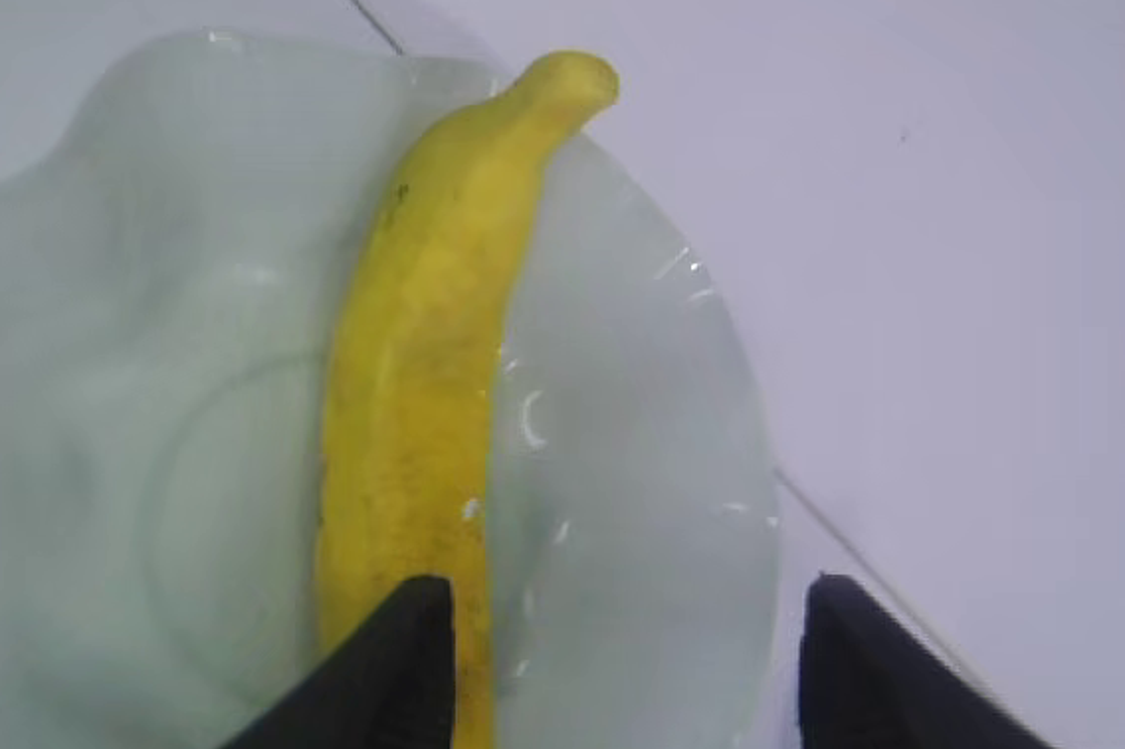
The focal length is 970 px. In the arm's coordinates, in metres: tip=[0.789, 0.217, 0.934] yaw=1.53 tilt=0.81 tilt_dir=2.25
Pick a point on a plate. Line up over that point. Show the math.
Plate: at (632, 543)
Going straight down, the gripper lands at: (249, 584)
Error right in the image ~ 0.097 m
Error up in the image ~ 0.009 m
Image right, in the arm's axes = (cos(yaw), sin(yaw)) = (cos(1.53), sin(1.53)) = (0.041, 0.999)
Image up, in the arm's axes = (-sin(yaw), cos(yaw)) = (-0.999, 0.041)
Move = error right * image right + error up * image up = 0.097 * (0.041, 0.999) + 0.009 * (-0.999, 0.041) = (-0.005, 0.097) m
Target = tip + move = (0.789, 0.217) + (-0.005, 0.097) = (0.784, 0.314) m
Length of the move = sqrt((-0.005)**2 + 0.097**2) = 0.097 m
Lined up already (within 0.02 m)? 0.097 >= 0.02, so no
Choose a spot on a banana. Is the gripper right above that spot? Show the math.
Banana: at (405, 462)
Going straight down, the gripper lands at: (249, 584)
Error right in the image ~ 0.023 m
Error up in the image ~ 0.029 m
Image right, in the arm's axes = (cos(yaw), sin(yaw)) = (cos(1.53), sin(1.53)) = (0.041, 0.999)
Image up, in the arm's axes = (-sin(yaw), cos(yaw)) = (-0.999, 0.041)
Move = error right * image right + error up * image up = 0.023 * (0.041, 0.999) + 0.029 * (-0.999, 0.041) = (-0.028, 0.024) m
Target = tip + move = (0.789, 0.217) + (-0.028, 0.024) = (0.761, 0.241) m
Length of the move = sqrt((-0.028)**2 + 0.024**2) = 0.037 m
Lined up (within 0.02 m)? 0.037 >= 0.02, so no
